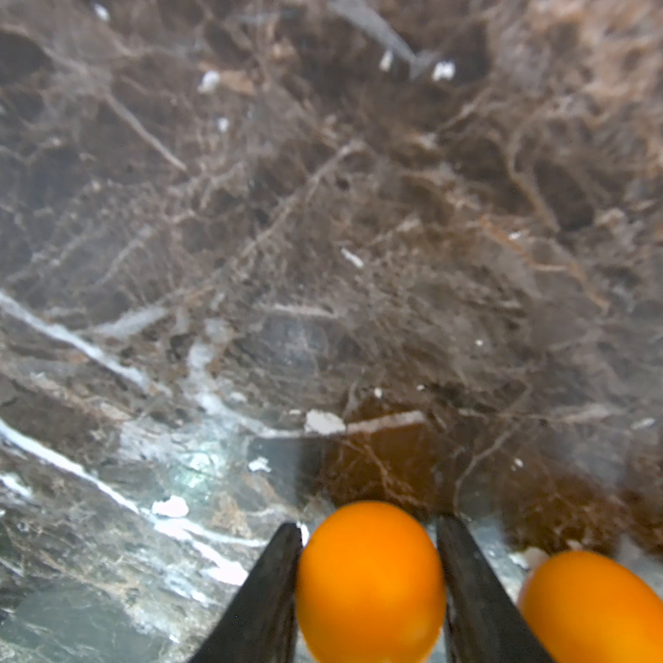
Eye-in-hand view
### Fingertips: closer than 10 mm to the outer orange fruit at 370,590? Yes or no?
No

